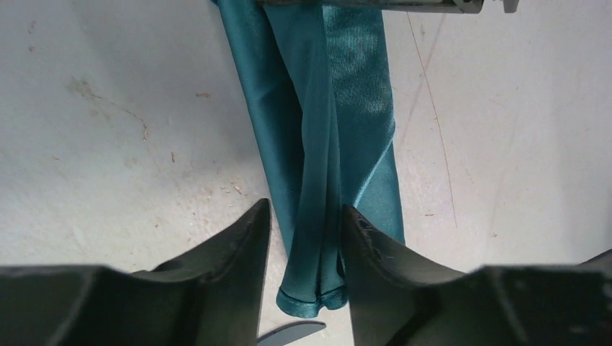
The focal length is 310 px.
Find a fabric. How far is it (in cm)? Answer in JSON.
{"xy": [309, 48], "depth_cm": 13.6}
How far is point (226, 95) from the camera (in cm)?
16.4
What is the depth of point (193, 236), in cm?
18.4
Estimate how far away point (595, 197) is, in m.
0.24
